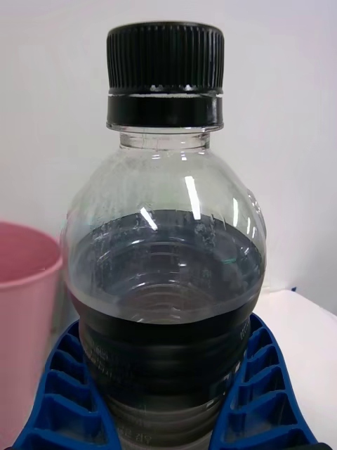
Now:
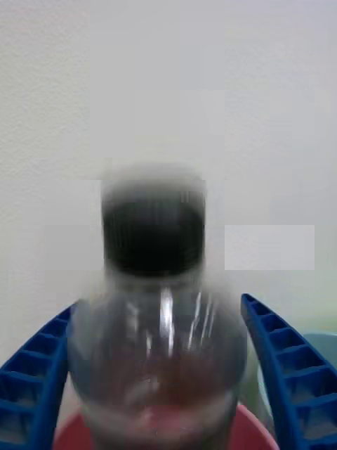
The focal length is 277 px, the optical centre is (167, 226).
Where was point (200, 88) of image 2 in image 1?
[50, 32]
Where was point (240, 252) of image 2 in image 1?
[75, 157]
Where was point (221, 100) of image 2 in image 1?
[65, 45]
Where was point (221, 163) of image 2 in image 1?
[63, 87]
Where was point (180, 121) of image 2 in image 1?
[35, 49]
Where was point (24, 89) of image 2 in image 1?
out of view
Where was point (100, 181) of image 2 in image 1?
out of view
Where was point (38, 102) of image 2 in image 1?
out of view
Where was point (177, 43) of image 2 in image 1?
out of view
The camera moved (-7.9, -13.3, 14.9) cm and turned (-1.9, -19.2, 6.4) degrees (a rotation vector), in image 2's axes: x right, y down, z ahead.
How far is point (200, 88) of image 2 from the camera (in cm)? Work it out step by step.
Match in image 1: (50, 32)
Lens distortion: small
Corrected for the turn = (50, 32) rotated by (1.9, 19.2, -6.4) degrees = (128, 45)
Disparity in x = 128 - 200 = -72 px
Pixels from centre = 128 - 167 = -39 px
Depth = (focal length · move right - pixels from centre · move ahead) / disparity = (277 · (-7.9) - (-39) · 14.9) / (-72) = (-2188.3 - (-581.1)) / (-72) = -1607.2 / (-72) = 22.3 cm
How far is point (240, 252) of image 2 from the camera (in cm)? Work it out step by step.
Match in image 1: (75, 157)
Lens distortion: small
Corrected for the turn = (75, 157) rotated by (1.9, 19.2, -6.4) degrees = (163, 156)
Disparity in y = 156 - 252 = -96 px
Pixels from centre = 156 - 226 = -70 px
Depth = (focal length · move down - pixels from centre · move ahead) / disparity = (277 · (-13.3) - (-70) · 14.9) / (-96) = (-3684.1 - (-1043)) / (-96) = -2641.1 / (-96) = 27.5 cm
